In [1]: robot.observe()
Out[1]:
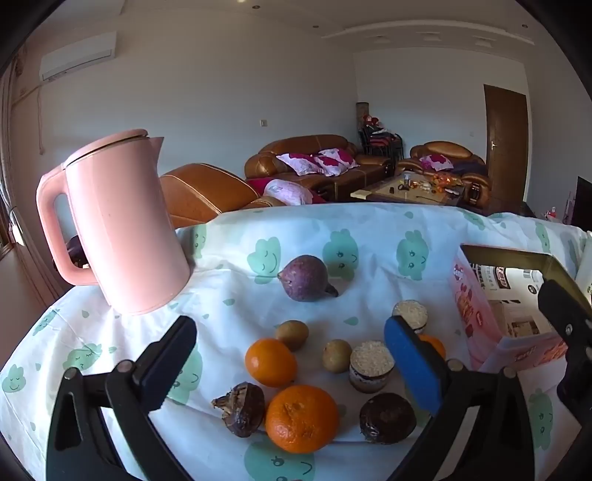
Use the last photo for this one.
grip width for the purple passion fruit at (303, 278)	46 millimetres
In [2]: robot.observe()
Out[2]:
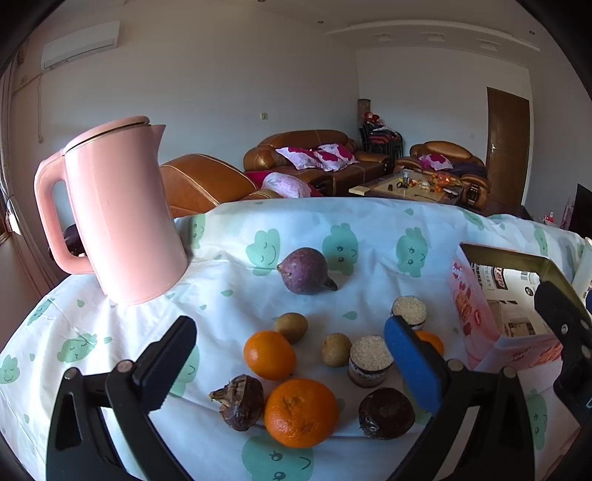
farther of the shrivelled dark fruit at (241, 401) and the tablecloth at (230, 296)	the tablecloth
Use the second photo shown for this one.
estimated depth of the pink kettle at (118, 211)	188 millimetres
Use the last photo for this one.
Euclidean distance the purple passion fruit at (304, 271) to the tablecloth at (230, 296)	84 millimetres
